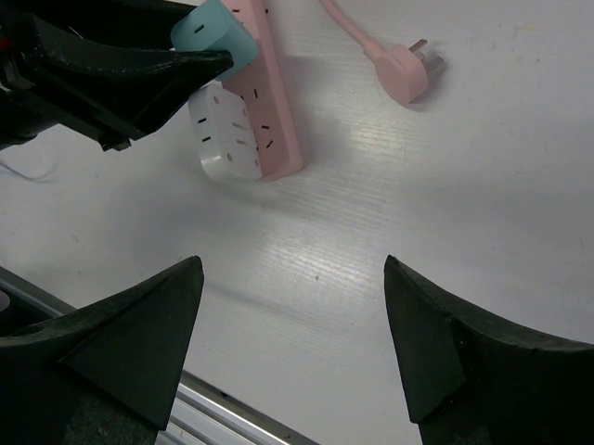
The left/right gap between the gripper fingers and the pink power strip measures 3.2 centimetres to the left.
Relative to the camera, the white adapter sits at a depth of 24.2 centimetres.
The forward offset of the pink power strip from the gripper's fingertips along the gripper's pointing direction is 18.2 centimetres.
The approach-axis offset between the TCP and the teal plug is 16.0 centimetres.
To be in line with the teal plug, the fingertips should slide 5.5 centimetres to the left.
